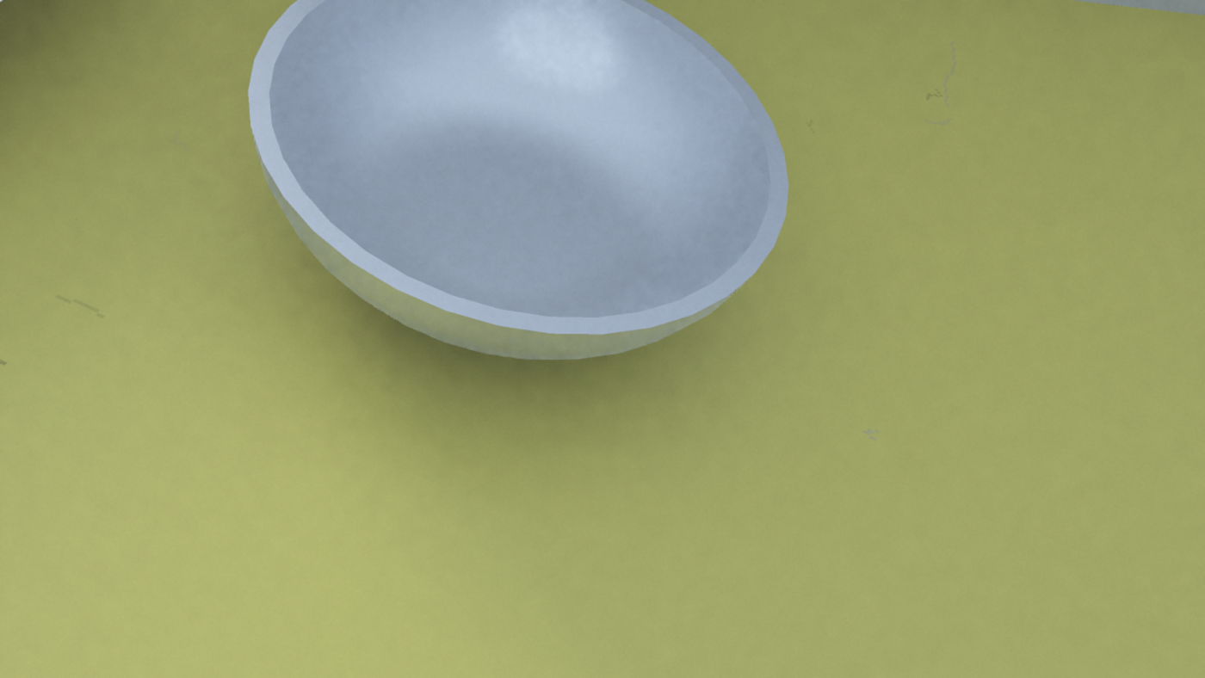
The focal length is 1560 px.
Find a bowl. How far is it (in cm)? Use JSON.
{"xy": [518, 167], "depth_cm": 26.1}
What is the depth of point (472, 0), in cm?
26.3
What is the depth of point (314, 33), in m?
0.24
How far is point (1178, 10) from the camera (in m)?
0.35
